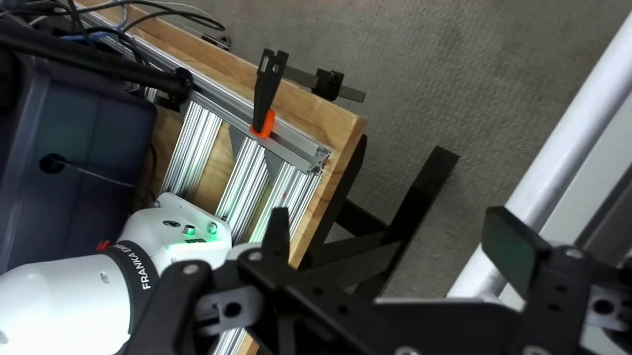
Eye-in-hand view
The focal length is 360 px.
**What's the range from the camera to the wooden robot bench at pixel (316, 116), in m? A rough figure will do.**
About 0.46 m

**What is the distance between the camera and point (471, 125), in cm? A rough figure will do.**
About 99 cm

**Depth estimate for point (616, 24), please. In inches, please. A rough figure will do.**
About 34 in

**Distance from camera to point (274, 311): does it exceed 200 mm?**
No

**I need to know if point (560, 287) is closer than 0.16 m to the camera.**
Yes

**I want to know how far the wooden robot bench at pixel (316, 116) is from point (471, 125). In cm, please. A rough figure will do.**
About 67 cm

